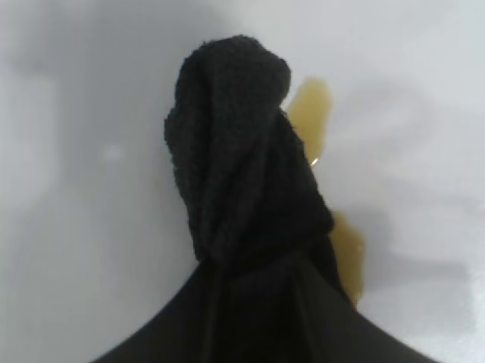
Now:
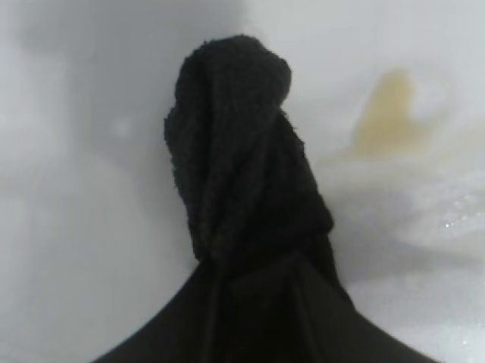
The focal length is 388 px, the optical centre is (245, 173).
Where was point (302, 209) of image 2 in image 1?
moved
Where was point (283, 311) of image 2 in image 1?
on the gripper
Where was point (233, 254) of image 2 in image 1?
moved
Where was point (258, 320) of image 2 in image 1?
moved
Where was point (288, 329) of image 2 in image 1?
on the gripper
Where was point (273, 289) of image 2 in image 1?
moved
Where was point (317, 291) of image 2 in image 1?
on the gripper
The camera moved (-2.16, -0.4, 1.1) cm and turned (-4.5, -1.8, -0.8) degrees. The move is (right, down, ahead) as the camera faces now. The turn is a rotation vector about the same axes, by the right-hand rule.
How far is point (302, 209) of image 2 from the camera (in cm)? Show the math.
Match in image 1: it moved, so can't triangulate
Depth ≈ 11.0 cm
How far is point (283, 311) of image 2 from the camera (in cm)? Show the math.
Match in image 1: it moves with the camera, so can't triangulate
Depth ≈ 10.2 cm
